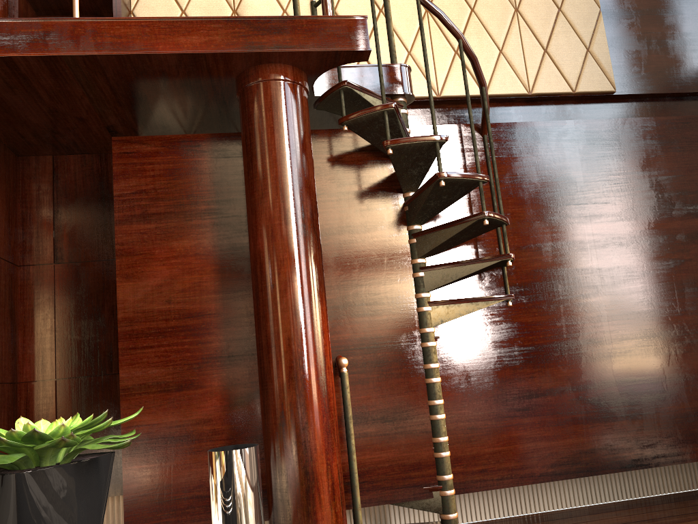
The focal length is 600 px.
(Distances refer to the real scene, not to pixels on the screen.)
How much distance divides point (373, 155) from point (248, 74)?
0.74m

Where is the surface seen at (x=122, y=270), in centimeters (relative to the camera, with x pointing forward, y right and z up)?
(273, -102, -4)

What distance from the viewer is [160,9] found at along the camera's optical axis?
3.59 m

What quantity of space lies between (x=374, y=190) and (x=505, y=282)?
0.78 metres

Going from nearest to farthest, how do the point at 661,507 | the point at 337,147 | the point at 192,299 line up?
the point at 192,299
the point at 337,147
the point at 661,507

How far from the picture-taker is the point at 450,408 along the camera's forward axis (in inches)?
111

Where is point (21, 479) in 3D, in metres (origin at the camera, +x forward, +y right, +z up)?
(0.66, -0.36, -0.24)

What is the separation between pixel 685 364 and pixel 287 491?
2085mm

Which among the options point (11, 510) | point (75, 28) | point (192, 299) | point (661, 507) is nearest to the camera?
point (11, 510)

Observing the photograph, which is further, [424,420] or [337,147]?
[337,147]

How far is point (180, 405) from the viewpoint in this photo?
266cm

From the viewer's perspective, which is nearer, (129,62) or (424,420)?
(129,62)

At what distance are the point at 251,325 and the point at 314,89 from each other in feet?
3.88

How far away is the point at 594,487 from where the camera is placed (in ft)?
11.3

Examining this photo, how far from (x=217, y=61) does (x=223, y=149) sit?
47 centimetres

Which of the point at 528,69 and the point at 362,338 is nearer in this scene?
the point at 362,338

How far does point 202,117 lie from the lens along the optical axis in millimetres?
3046

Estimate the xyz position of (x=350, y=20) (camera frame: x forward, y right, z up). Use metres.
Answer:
(2.59, 0.00, 1.03)

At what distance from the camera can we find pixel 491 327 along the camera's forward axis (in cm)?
292

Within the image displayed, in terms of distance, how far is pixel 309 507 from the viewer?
229cm

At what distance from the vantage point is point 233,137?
2920mm

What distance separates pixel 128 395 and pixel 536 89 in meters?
2.99

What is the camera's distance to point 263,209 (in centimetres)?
250
